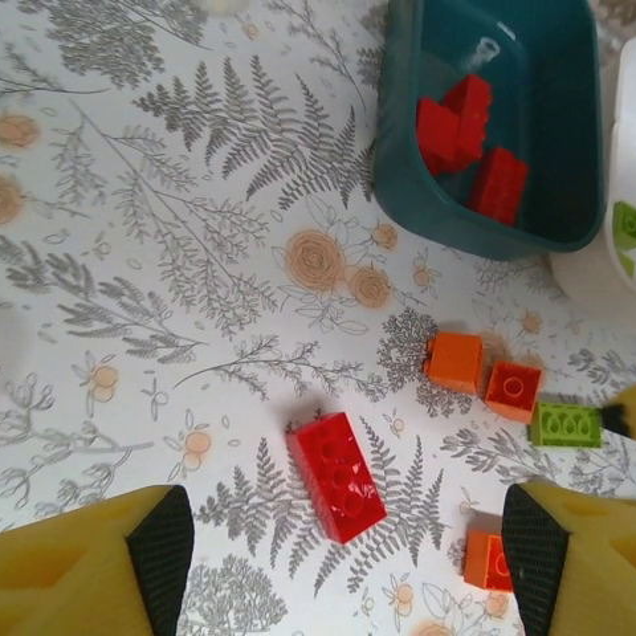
Q: If a tool sweeps the green brick at pixel (628, 224) rightward in the camera image, does the green brick at pixel (628, 224) get closer to the loose red brick at pixel (335, 476)? Return JSON.
A: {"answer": "no"}
Q: Is it correct to say that the green brick at pixel (628, 224) sits farther from the camera than the loose red brick at pixel (335, 476)? Return JSON.
A: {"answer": "yes"}
Q: Which one, the green brick at pixel (628, 224) or the loose red brick at pixel (335, 476), is not the leftmost of the two? Return JSON.
A: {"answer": "the green brick"}
